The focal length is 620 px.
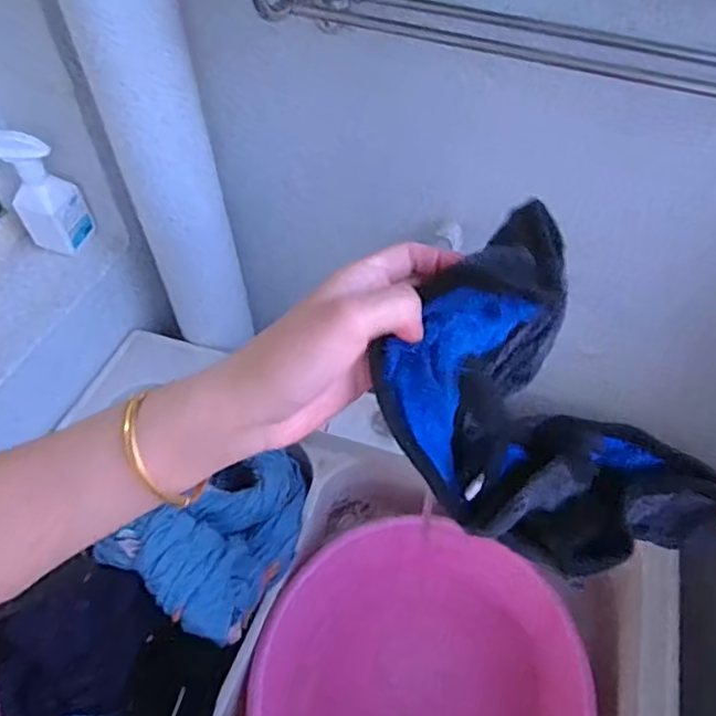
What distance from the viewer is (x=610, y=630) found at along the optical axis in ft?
2.812

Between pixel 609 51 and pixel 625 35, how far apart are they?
1.9 centimetres

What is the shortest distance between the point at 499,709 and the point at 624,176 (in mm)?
705

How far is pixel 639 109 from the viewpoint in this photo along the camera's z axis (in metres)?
0.574

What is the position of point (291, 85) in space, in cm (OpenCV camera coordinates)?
(-7.7, -32.4, 71.9)

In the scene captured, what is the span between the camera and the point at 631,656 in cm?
74.1

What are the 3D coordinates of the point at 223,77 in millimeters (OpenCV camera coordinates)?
(-160, -340, 738)

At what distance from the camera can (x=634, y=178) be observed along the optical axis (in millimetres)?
630

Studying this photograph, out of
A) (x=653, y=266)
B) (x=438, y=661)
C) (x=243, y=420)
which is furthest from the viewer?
(x=438, y=661)

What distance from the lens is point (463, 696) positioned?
0.880m

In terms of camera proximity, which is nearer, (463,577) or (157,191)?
(157,191)

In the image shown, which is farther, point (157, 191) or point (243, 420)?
point (157, 191)

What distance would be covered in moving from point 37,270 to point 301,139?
16.39 inches

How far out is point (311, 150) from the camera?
0.768 m

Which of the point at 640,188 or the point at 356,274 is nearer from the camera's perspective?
the point at 356,274

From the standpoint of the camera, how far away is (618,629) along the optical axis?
0.823 m

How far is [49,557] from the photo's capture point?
1.022ft

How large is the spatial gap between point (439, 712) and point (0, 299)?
0.799 m

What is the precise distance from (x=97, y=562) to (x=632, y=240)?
72.1cm

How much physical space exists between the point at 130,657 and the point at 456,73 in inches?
28.49

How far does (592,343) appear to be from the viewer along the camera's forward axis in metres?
0.820

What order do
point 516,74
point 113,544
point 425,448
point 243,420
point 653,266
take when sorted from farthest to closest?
point 113,544 → point 653,266 → point 516,74 → point 425,448 → point 243,420

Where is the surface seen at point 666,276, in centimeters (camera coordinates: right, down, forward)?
(37.4, -9.9, 71.6)
